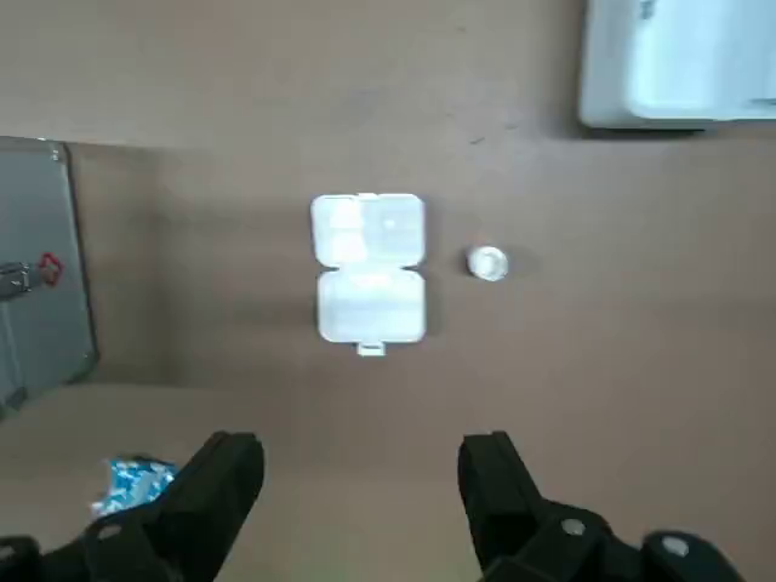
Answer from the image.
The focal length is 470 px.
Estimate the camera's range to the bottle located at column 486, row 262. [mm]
468
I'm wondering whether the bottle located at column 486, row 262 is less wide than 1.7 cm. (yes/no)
No
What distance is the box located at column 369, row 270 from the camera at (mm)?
490
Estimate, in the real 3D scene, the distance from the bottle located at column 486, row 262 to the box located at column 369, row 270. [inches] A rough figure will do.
5
